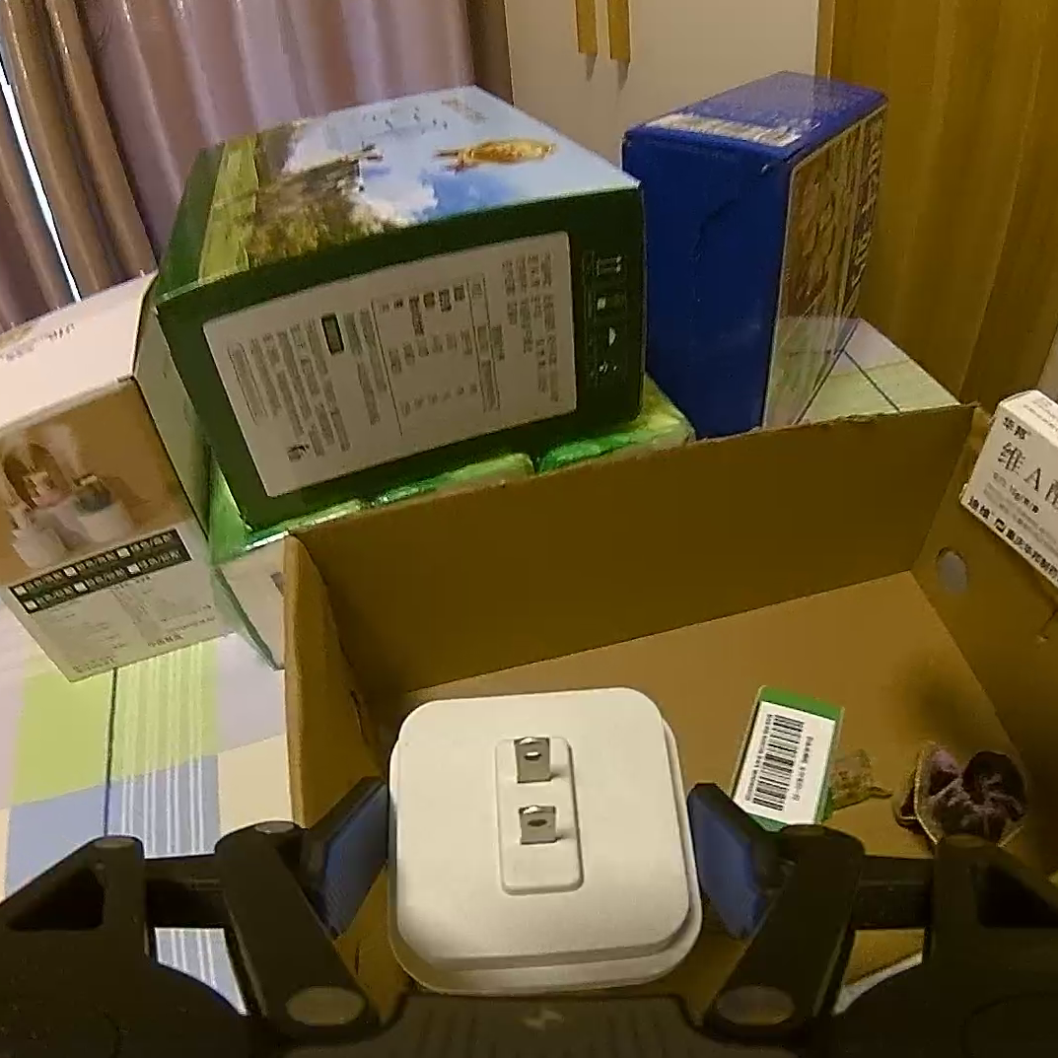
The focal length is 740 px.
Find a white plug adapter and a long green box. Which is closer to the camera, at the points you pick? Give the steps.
White plug adapter: at (541, 843), depth ≈ 13.1 cm
Long green box: at (383, 282), depth ≈ 26.5 cm
Comparison: 13.1 < 26.5
Closer: white plug adapter
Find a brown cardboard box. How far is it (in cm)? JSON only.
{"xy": [700, 576], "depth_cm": 36.9}
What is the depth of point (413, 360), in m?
0.296
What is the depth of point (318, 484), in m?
0.326
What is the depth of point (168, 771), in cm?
36.5
